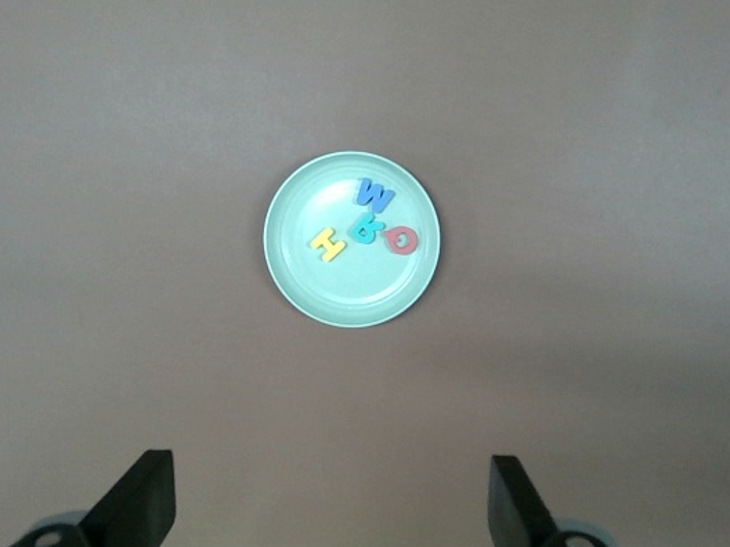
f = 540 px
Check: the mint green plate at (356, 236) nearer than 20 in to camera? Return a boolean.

False

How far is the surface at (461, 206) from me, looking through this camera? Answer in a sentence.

The estimated depth of the surface at (461, 206) from the camera is 24.4 in.

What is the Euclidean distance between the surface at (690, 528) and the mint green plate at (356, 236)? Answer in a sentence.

The distance separating the surface at (690, 528) and the mint green plate at (356, 236) is roughly 22.0 in.

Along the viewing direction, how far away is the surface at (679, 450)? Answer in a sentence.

From the viewpoint of this photo, the surface at (679, 450) is 25.7 in away.

